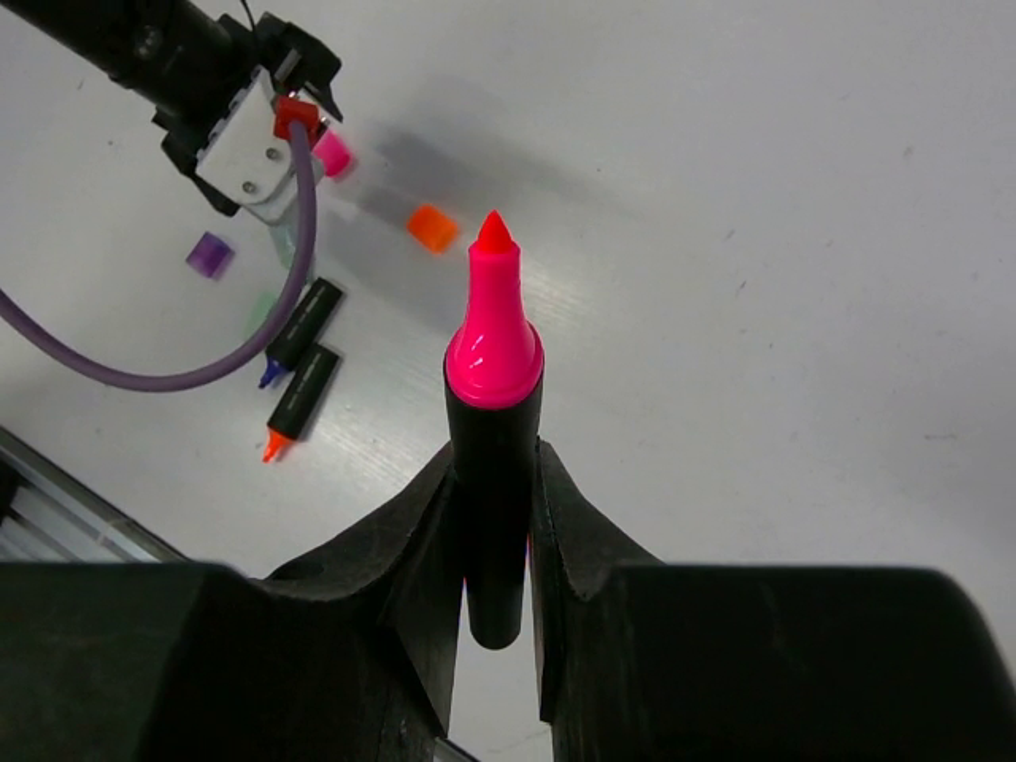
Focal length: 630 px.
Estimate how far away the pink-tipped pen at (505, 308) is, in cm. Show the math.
Physical size ≈ 2.6 cm
Edge pixels: (485, 408), (518, 246)
Size in pixels = sqrt((518 - 485)^2 + (408 - 246)^2) = 165 px
Depth = focal length * physical size / size in pixels = 630 * 2.6 / 165 = 9.9 cm
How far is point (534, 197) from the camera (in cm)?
45.4
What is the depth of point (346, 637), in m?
0.047
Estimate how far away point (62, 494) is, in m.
0.534
